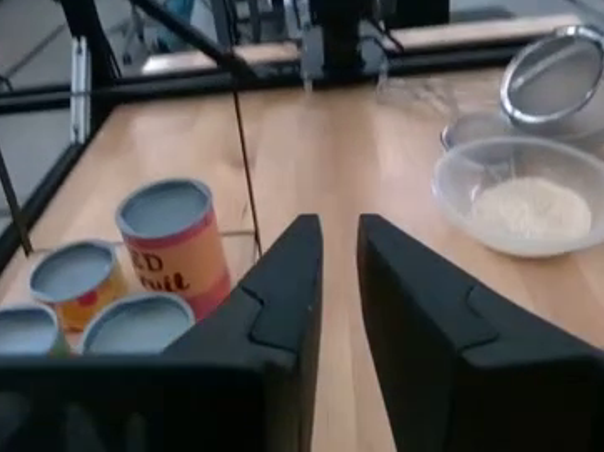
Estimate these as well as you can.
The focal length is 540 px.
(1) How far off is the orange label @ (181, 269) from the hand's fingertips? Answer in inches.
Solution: 10.1in
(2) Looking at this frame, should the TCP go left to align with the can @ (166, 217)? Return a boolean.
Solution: true
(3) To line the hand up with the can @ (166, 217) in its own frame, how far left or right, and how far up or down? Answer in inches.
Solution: left 3.8in; down 4.4in
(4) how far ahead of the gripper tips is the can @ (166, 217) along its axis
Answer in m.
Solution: 0.223m
